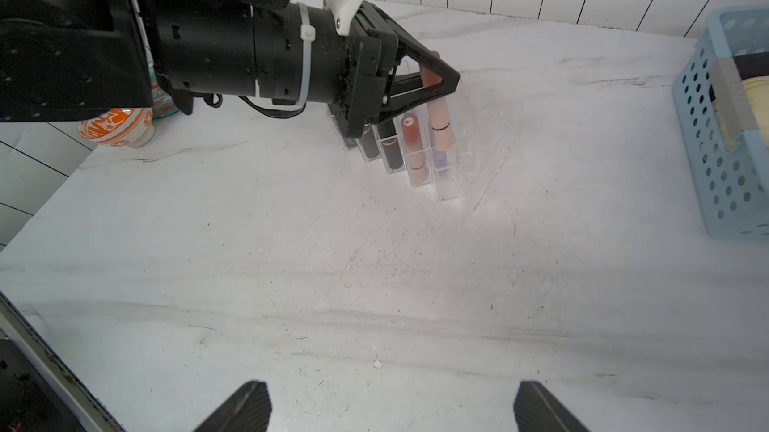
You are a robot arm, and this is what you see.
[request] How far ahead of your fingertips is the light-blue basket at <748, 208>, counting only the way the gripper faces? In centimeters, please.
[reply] 18.2 cm
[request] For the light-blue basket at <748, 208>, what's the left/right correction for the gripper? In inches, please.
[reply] right 12.2 in
